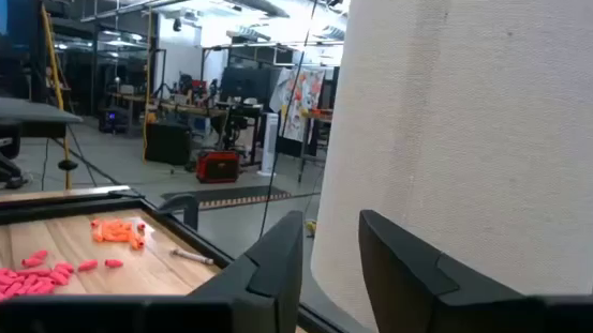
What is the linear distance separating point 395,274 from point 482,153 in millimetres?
81

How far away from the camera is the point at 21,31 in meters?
0.887

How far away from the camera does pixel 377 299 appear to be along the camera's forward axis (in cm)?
8.8

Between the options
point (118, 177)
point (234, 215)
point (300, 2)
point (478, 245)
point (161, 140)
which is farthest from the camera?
point (300, 2)

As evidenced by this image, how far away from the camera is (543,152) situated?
0.407ft

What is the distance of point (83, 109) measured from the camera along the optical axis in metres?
4.861

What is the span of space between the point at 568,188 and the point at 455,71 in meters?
0.068

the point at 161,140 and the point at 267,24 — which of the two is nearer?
the point at 161,140

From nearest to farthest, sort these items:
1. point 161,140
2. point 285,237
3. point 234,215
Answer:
1. point 285,237
2. point 234,215
3. point 161,140

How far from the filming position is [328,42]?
4.902m

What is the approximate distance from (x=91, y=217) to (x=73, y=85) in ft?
16.573

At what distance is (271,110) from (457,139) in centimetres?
472.0

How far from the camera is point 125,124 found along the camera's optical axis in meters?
4.985

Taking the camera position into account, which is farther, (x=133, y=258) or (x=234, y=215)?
(x=234, y=215)

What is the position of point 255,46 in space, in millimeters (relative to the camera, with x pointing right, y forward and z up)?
(-572, 4880, 1691)

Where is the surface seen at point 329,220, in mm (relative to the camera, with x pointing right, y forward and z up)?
(20, 210, -32)

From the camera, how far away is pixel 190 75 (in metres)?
4.906

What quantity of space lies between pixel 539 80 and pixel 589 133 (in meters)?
0.024

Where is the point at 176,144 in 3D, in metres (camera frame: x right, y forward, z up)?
(-1.421, 4.137, 0.268)

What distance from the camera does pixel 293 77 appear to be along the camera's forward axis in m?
4.833

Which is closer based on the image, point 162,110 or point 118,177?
point 118,177

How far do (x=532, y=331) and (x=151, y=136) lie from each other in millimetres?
4453

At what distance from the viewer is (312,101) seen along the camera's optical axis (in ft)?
15.337
